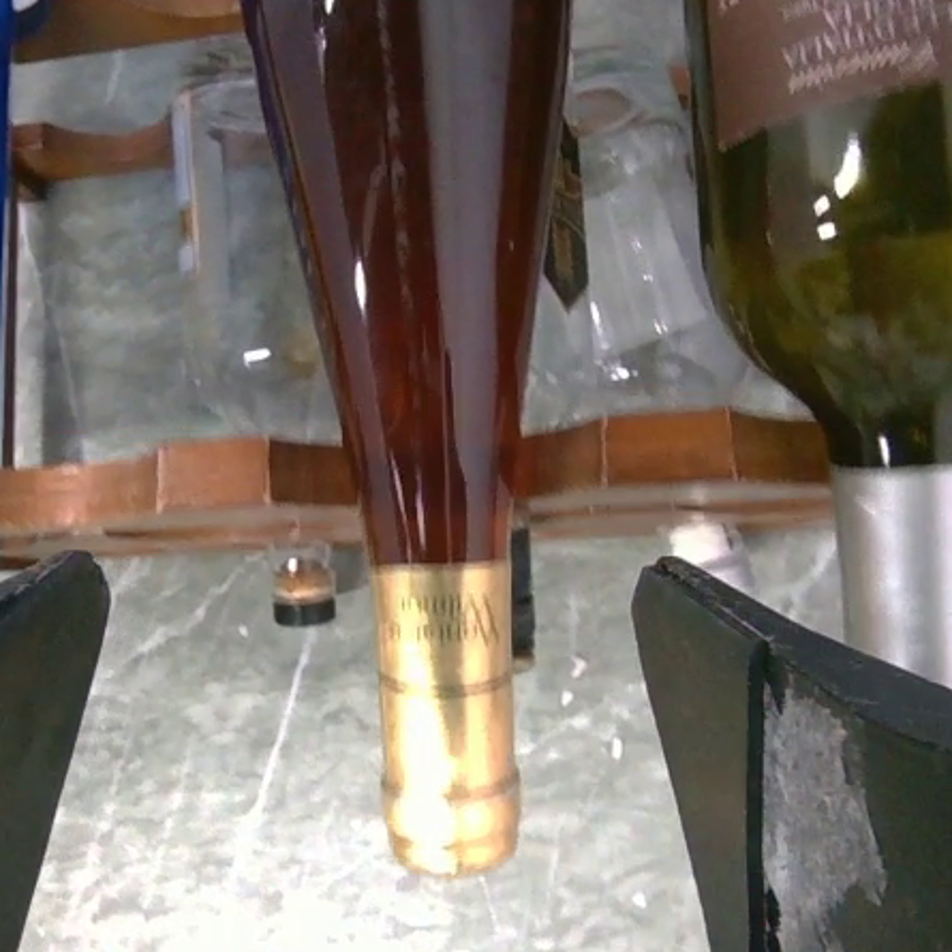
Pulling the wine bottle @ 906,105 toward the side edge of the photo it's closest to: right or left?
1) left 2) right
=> 2
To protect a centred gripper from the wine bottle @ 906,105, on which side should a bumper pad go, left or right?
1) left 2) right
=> 2
